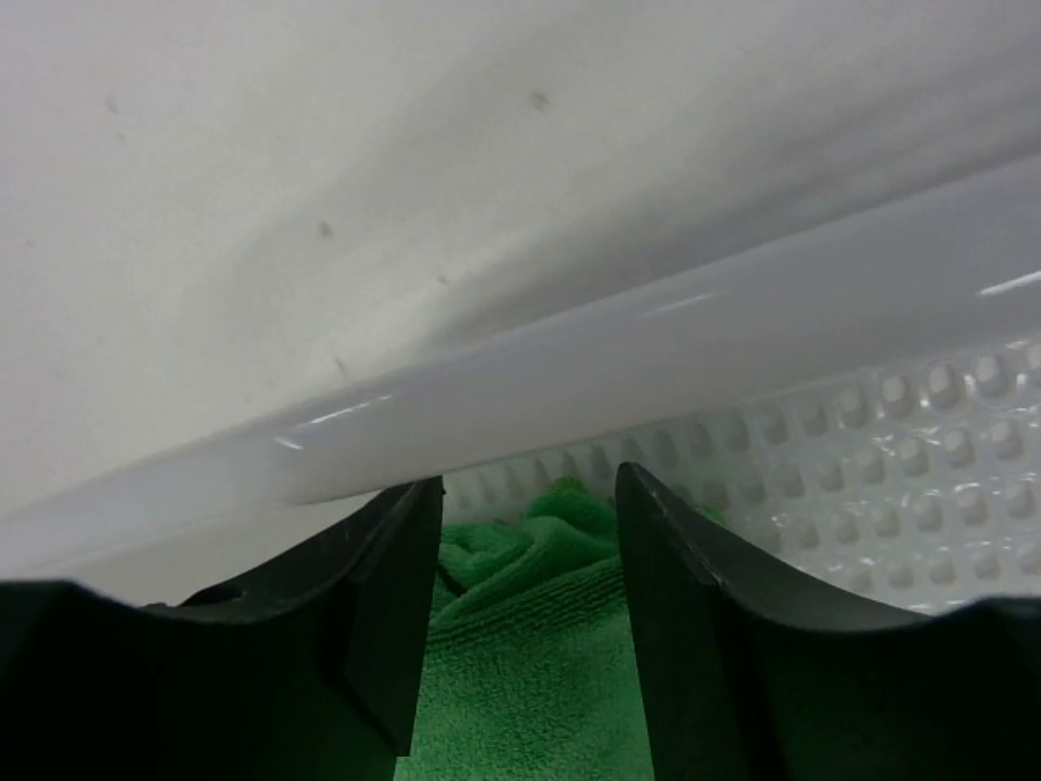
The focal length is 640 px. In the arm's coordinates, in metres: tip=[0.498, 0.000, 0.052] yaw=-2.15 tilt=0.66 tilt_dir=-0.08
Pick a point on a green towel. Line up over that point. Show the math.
Green towel: pixel (529, 692)
Spot straight below the gripper: (556, 445)
Error right in the image ~ 0.005 m, ignoring height (the point only appears left of the landing spot because of the viewpoint)
Error up in the image ~ -0.053 m
Image right, in the arm's axes = (cos(yaw), sin(yaw)) = (cos(-2.15), sin(-2.15)) = (-0.547, -0.837)
Image up, in the arm's axes = (-sin(yaw), cos(yaw)) = (0.837, -0.547)
Move = error right * image right + error up * image up = 0.005 * (-0.547, -0.837) + (-0.053) * (0.837, -0.547) = (-0.047, 0.025) m
Goal = tip + move = (0.498, 0.000) + (-0.047, 0.025) = (0.451, 0.025) m
Length of the move = sqrt((-0.047)**2 + 0.025**2) = 0.053 m
Lined up to begin with (within 0.02 m)? 0.053 >= 0.02, so no
